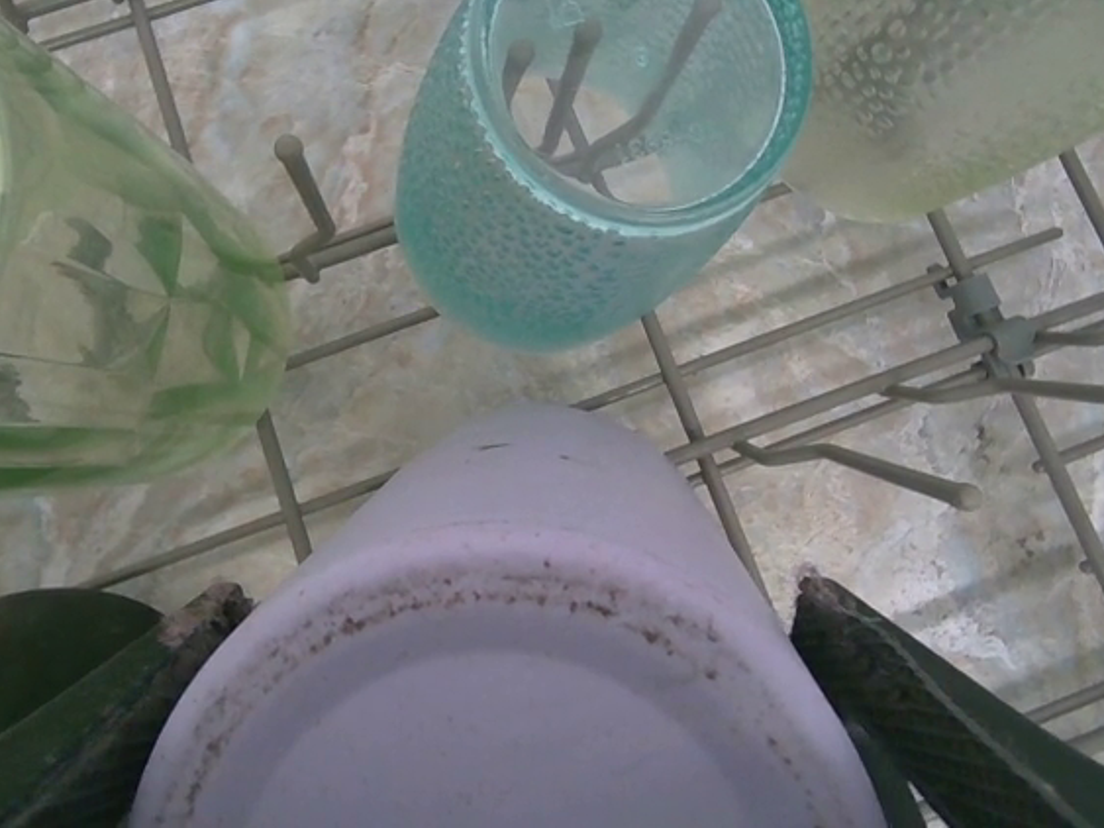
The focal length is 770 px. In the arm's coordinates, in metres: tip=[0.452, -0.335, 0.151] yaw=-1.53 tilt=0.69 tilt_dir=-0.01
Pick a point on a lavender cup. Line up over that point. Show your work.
Lavender cup: pixel (514, 634)
Spot straight below the gripper: (522, 625)
Offset right in the picture ≈ -0.002 m
Offset up in the picture ≈ 0.002 m
Picture right, in the arm's axes = (cos(yaw), sin(yaw)) = (cos(-1.53), sin(-1.53)) = (0.041, -0.999)
Picture up, in the arm's axes = (-sin(yaw), cos(yaw)) = (0.999, 0.041)
Move = offset right · picture right + offset up · picture up = -0.002 · (0.041, -0.999) + 0.002 · (0.999, 0.041) = (0.002, 0.002) m
Goal = tip + move = (0.452, -0.335) + (0.002, 0.002) = (0.454, -0.333) m
Length of the move = √(0.002² + 0.002²) = 0.003 m
Lined up to begin with (within 0.02 m)? 0.003 < 0.02, so yes
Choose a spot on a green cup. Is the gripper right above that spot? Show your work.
Green cup: pixel (61, 279)
Spot straight below the gripper: (522, 625)
Offset right in the picture ≈ -0.054 m
Offset up in the picture ≈ 0.040 m
Picture right, in the arm's axes = (cos(yaw), sin(yaw)) = (cos(-1.53), sin(-1.53)) = (0.041, -0.999)
Picture up, in the arm's axes = (-sin(yaw), cos(yaw)) = (0.999, 0.041)
Move = offset right · picture right + offset up · picture up = -0.054 · (0.041, -0.999) + 0.040 · (0.999, 0.041) = (0.038, 0.056) m
Goal = tip + move = (0.452, -0.335) + (0.038, 0.056) = (0.490, -0.279) m
Length of the move = √(0.038² + 0.056²) = 0.068 m
Lined up (within 0.02 m)? 0.068 ≥ 0.02, so no
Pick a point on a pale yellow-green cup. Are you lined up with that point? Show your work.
Pale yellow-green cup: pixel (967, 44)
Spot straight below the gripper: (522, 625)
Offset right in the picture ≈ 0.084 m
Offset up in the picture ≈ 0.099 m
Picture right, in the arm's axes = (cos(yaw), sin(yaw)) = (cos(-1.53), sin(-1.53)) = (0.041, -0.999)
Picture up, in the arm's axes = (-sin(yaw), cos(yaw)) = (0.999, 0.041)
Move = offset right · picture right + offset up · picture up = 0.084 · (0.041, -0.999) + 0.099 · (0.999, 0.041) = (0.102, -0.080) m
Goal = tip + move = (0.452, -0.335) + (0.102, -0.080) = (0.554, -0.415) m
Length of the move = √(0.102² + (-0.080)²) = 0.130 m
Lined up (within 0.02 m)? 0.130 ≥ 0.02, so no
